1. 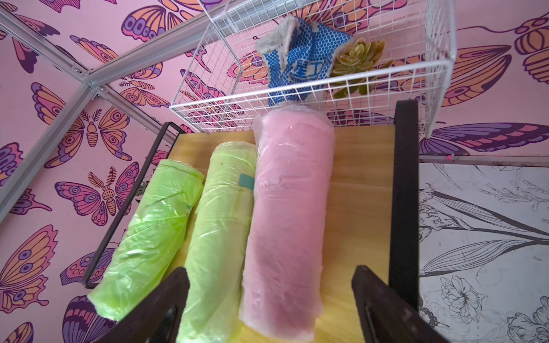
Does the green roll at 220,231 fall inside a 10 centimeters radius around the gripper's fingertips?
Yes.
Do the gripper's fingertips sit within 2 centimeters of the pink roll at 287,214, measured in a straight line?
No.
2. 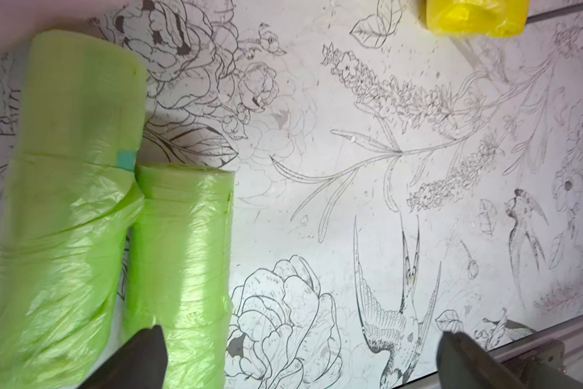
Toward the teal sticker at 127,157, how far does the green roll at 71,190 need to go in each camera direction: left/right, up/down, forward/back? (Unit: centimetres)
1.4 centimeters to the right / 1.3 centimeters up / 1.8 centimeters forward.
